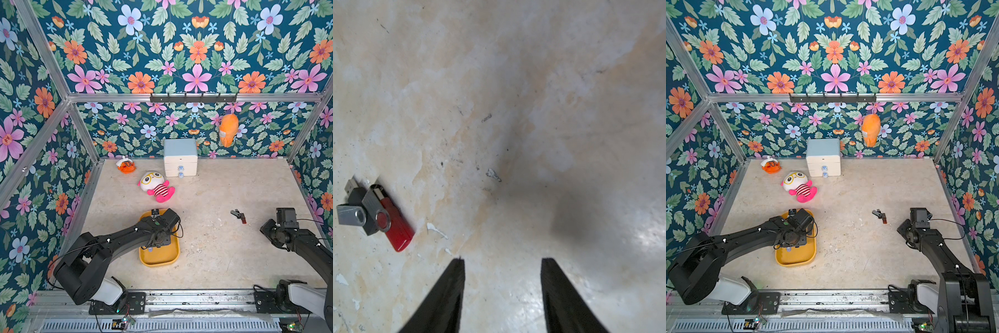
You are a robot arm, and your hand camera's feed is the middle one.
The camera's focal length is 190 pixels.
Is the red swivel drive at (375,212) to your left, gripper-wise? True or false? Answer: true
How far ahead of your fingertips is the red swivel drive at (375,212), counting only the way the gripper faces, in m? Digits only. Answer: 0.056
